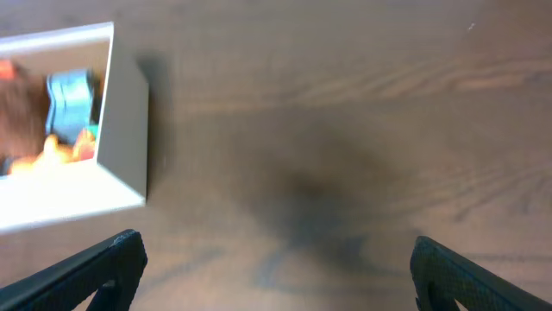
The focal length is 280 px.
* **claw alignment to the brown plush toy at (23, 93) (centimeters):** left: 27.7, up: 0.5
* **gap fingertips the box at (97, 186) (centimeters):** 24.3
* **the brown plush toy at (23, 93) depth (centimeters):** 30.5
